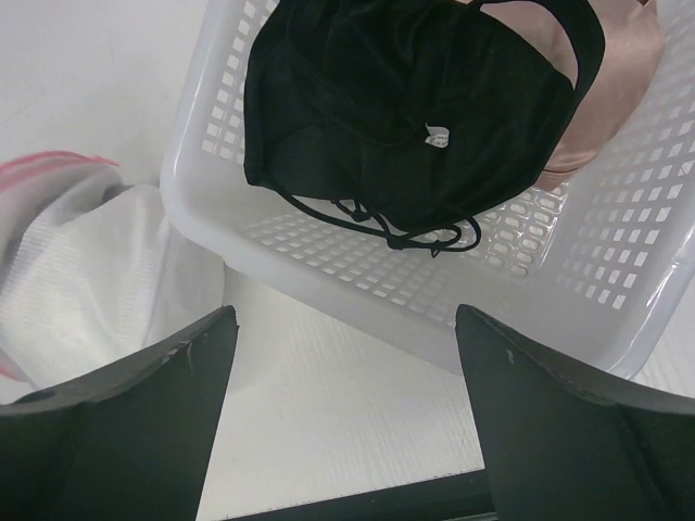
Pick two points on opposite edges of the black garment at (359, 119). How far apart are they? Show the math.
Actual span: about 18.1 cm
Edges: (245, 119), (570, 119)
Span in the image = 570 - 245 = 325 px
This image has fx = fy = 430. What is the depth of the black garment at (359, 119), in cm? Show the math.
Distance = focal length * actual span / span in the image = 430 * 18.1 / 325 = 23.9 cm
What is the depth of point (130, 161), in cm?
39.0
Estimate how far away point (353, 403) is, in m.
0.32
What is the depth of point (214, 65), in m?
0.24
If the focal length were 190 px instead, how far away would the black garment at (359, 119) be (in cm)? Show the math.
Distance = focal length * actual span / span in the image = 190 * 18.1 / 325 = 10.6 cm
